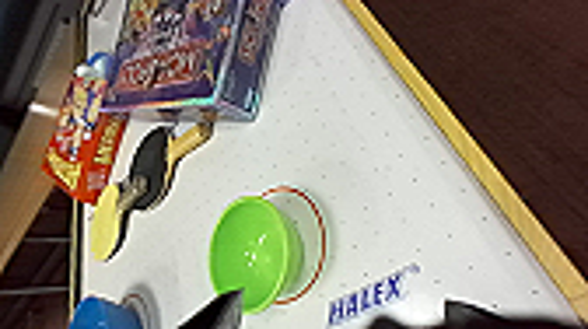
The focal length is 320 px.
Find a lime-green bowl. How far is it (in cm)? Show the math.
Pixel: (257, 246)
Opposite edges: (217, 220), (281, 284)
Size in pixels = √((281 - 217)² + (284 - 220)²) = 91 px
Actual size ≈ 9.7 cm
Depth = focal length · actual size / size in pixels = 320 · 9.7 / 91 = 34.1 cm
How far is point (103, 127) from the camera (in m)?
0.670
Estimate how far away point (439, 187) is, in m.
0.251
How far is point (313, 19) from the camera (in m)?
0.380
